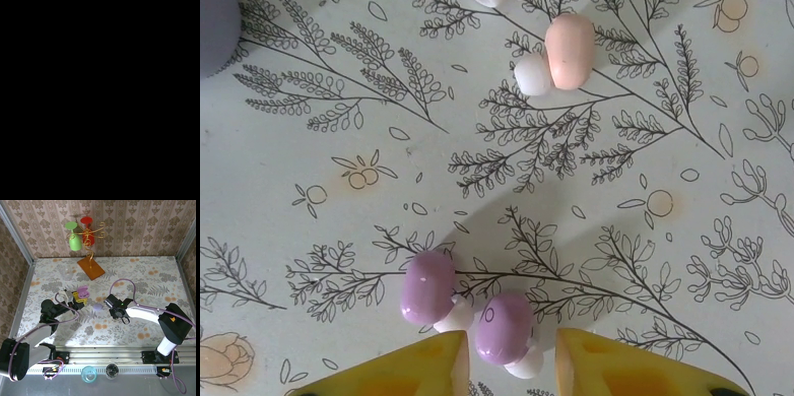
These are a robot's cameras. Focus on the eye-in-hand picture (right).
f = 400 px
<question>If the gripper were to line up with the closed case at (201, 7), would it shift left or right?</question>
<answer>Left.</answer>
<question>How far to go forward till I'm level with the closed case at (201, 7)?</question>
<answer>Around 1.4 in.</answer>
